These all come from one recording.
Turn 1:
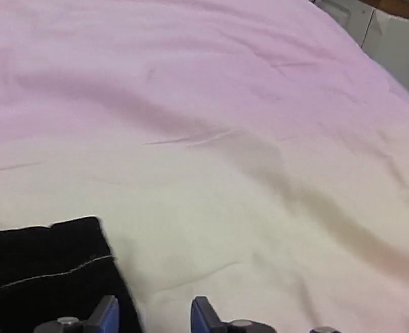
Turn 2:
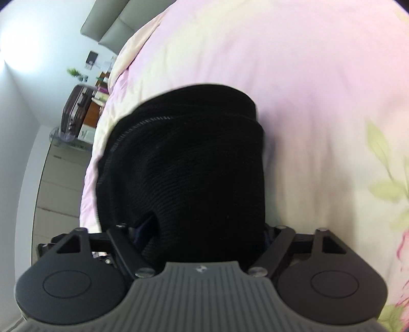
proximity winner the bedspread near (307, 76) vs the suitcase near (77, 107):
The bedspread.
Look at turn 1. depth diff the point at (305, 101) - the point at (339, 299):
13 cm.
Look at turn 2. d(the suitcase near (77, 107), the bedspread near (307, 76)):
215 cm.
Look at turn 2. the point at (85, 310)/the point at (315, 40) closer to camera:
The point at (85, 310).
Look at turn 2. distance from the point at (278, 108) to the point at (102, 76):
197 cm.
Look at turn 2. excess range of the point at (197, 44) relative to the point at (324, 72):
22 cm.
